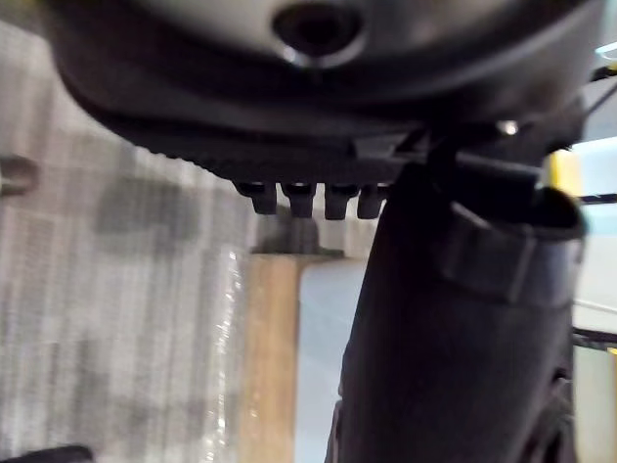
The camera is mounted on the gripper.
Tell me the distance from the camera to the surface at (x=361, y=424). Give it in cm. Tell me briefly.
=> About 6.0 centimetres from the camera.
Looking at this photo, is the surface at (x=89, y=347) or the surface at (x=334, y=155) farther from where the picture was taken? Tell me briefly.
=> The surface at (x=89, y=347) is further away.
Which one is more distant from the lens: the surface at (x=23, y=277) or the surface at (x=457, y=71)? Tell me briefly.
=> the surface at (x=23, y=277)
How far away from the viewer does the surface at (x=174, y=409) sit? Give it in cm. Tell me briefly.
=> I'd say 61.4 centimetres.
